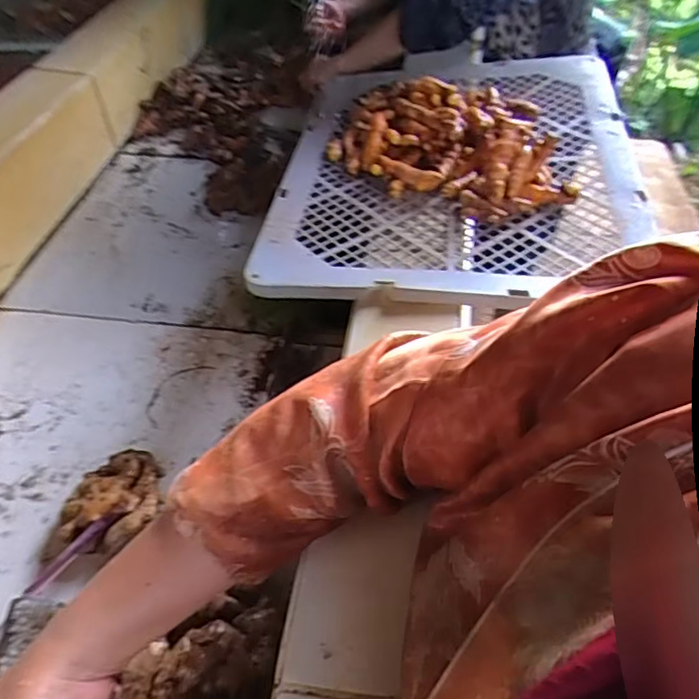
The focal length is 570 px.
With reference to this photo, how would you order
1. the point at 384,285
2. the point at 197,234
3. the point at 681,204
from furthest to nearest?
the point at 681,204 > the point at 197,234 > the point at 384,285

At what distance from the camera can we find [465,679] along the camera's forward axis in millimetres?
236

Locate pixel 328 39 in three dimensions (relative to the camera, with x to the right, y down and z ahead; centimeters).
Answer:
(-3.9, -59.6, 109.7)

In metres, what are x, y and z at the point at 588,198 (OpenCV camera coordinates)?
(0.257, -0.163, 0.615)

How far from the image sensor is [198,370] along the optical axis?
2.242 ft

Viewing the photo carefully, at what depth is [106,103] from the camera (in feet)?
3.226

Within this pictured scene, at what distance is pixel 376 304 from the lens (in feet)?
1.761

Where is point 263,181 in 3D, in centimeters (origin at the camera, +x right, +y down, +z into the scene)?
(-13.9, -27.1, 92.3)

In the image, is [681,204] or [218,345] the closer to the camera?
[218,345]

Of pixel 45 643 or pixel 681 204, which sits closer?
pixel 45 643

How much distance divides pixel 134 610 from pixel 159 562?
0.029 meters

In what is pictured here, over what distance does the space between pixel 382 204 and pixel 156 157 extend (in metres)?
0.564

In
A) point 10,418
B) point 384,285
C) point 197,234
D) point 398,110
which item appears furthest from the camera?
point 197,234

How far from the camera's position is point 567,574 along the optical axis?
0.221 m

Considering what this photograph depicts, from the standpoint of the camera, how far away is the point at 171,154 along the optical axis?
1.028m

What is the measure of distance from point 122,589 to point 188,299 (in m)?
0.476

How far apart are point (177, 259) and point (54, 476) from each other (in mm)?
351

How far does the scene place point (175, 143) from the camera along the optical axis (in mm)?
1038

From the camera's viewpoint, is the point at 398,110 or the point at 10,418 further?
the point at 398,110

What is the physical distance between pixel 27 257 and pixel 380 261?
1.801 ft

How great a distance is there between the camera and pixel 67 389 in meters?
0.668

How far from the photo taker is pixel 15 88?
803 mm

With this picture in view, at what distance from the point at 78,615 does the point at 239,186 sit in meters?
0.710
